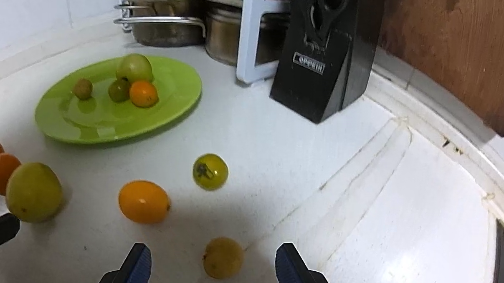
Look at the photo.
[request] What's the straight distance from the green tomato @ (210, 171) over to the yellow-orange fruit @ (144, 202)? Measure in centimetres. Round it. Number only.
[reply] 6
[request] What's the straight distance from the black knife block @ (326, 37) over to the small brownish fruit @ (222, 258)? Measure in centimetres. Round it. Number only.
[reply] 25
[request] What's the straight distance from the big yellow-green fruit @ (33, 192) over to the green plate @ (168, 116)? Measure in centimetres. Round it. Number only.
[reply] 15
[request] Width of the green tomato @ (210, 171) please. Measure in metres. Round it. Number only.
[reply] 0.03
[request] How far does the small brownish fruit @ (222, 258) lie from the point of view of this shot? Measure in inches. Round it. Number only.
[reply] 6
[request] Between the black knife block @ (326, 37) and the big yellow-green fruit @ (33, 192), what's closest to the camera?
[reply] big yellow-green fruit
